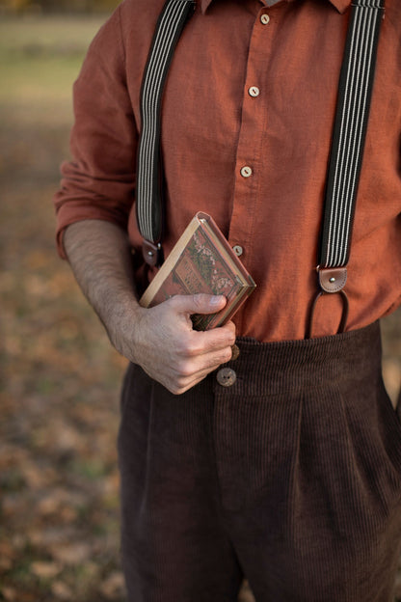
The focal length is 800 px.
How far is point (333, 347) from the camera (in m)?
1.003
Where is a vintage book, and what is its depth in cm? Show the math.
Location: (201, 272)
Edges: (184, 231), (225, 322)
Size in the image = √((225 - 184)² + (322 - 231)²) = 100 px
True size ≈ 11.8 cm
Depth = focal length · true size / size in the image = 800 · 11.8 / 100 = 94.4 cm
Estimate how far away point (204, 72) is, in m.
0.971
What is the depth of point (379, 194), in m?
0.952
